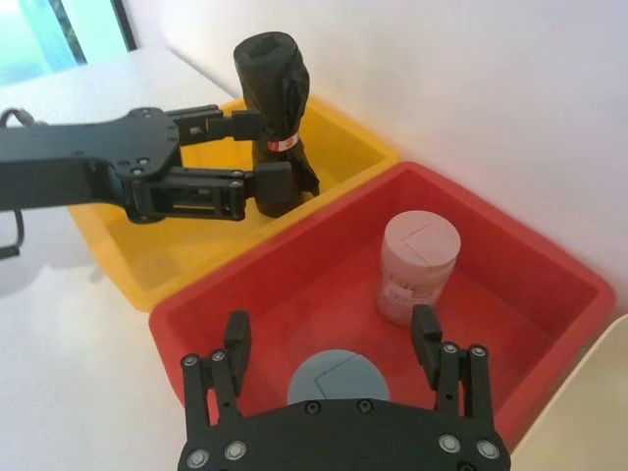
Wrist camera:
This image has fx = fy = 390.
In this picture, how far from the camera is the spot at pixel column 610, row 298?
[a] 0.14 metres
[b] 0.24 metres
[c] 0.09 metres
b
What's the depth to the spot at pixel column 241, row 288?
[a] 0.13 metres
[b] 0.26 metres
b
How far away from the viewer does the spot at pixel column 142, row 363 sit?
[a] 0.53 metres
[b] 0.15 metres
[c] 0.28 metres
c
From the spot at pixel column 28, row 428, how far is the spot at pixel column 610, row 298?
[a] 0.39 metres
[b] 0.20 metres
a
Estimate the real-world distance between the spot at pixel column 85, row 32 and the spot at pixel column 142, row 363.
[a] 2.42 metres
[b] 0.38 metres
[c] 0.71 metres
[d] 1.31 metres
d
